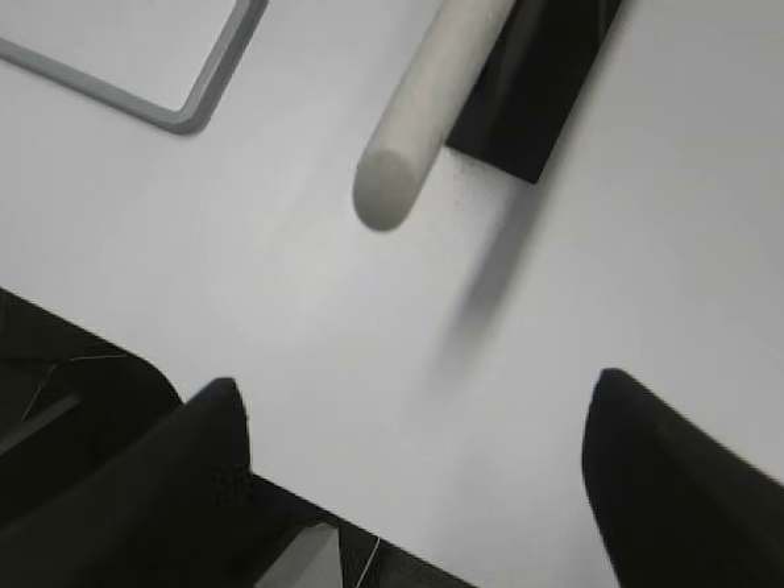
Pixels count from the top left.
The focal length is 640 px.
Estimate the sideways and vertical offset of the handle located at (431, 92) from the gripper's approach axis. Move the gripper 0.2 inches right and 2.0 inches up.
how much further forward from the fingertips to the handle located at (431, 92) That'd be 3.2 inches.
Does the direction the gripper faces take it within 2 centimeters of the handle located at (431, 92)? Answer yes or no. no
